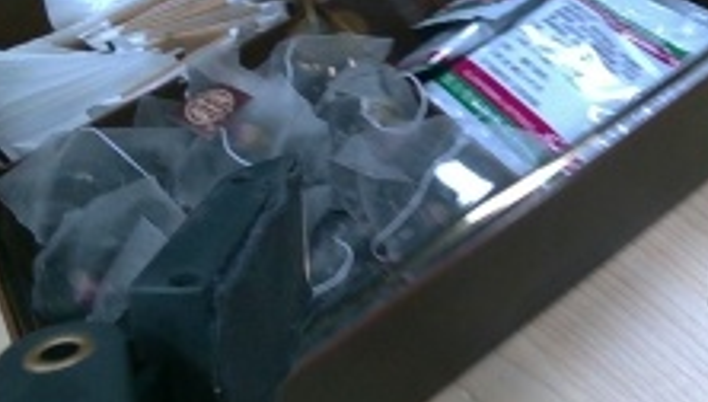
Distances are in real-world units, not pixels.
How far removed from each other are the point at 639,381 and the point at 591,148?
0.247 ft

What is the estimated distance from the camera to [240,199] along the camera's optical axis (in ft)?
0.292

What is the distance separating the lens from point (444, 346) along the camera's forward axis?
0.195 metres

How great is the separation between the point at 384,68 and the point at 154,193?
0.259 ft

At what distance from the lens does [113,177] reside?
21.9 cm

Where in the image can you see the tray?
(668, 110)

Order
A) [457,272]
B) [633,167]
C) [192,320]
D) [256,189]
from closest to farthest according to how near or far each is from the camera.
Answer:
[192,320], [256,189], [457,272], [633,167]

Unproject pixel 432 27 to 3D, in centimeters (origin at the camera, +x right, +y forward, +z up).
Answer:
(3.1, 27.1, 6.9)

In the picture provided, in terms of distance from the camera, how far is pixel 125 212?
20.8cm

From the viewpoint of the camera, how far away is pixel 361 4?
0.866 feet

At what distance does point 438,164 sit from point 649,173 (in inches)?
2.68

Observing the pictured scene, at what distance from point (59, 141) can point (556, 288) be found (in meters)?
0.164

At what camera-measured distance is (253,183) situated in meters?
0.093

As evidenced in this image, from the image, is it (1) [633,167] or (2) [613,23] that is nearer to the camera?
(1) [633,167]

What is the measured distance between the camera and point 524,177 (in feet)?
0.583

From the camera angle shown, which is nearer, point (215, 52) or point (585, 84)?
point (585, 84)

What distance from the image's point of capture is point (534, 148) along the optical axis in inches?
7.75

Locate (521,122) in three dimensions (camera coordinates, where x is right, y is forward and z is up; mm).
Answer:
(52, 208, 24)
